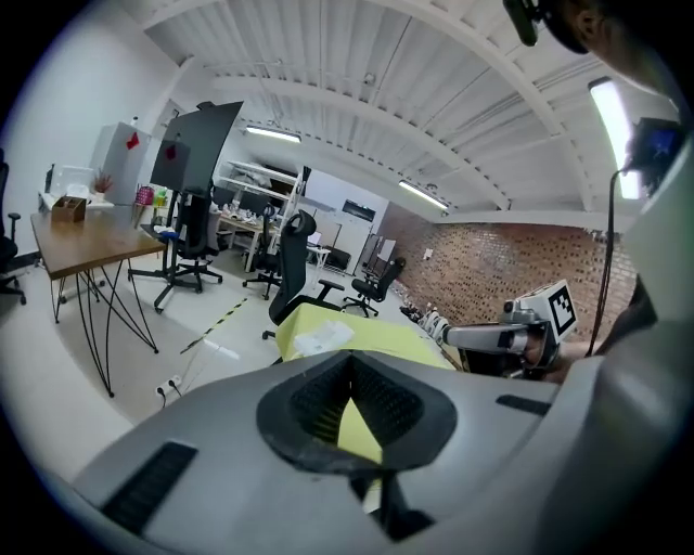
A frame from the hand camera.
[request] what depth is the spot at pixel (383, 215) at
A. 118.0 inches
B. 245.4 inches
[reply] B.
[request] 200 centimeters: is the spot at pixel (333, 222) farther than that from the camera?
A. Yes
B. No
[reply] A.
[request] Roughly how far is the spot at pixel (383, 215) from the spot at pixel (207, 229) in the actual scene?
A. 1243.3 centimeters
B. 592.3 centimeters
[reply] B.
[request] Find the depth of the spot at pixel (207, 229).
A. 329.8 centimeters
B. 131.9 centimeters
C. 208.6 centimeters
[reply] B.
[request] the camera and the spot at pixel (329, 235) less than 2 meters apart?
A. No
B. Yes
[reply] A.
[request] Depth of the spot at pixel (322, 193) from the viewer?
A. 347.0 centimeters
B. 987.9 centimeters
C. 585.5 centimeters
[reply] C.
